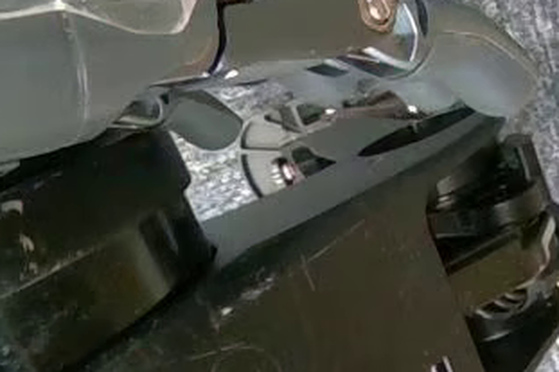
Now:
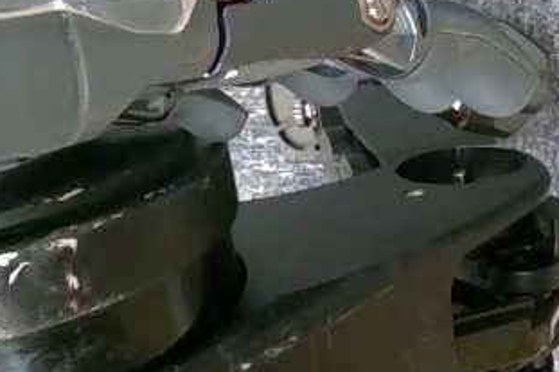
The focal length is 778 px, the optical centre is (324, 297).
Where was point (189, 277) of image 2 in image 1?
[150, 238]
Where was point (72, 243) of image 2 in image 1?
[18, 205]
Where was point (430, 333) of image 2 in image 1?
[417, 266]
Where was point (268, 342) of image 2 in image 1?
[244, 285]
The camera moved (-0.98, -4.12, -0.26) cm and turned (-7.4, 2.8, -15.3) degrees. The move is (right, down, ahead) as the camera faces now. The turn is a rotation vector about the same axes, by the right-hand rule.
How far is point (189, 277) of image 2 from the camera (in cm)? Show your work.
Match in image 1: (150, 238)
Lens distortion: small
Corrected for the turn = (150, 238) rotated by (7.4, -2.8, 15.3) degrees = (142, 84)
Shift in y = 84 − 277 = -193 px
Pixels from centre = 84 − 297 = -213 px
Depth = (focal length × move down − pixels from centre × move ahead) / shift = (778 × (-4.12) − (-213) × (-0.26)) / (-193) = (-3205.36 − 55.38) / (-193) = -3260.74 / (-193) = 16.9 cm
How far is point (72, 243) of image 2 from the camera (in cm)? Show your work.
Match in image 1: (18, 205)
Lens distortion: small
Corrected for the turn = (18, 205) rotated by (7.4, -2.8, 15.3) degrees = (14, 11)
Shift in y = 11 − 243 = -232 px
Pixels from centre = 11 − 297 = -286 px
Depth = (focal length × move down − pixels from centre × move ahead) / shift = (778 × (-4.12) − (-286) × (-0.26)) / (-232) = (-3205.36 − 74.36) / (-232) = -3279.72 / (-232) = 14.1 cm
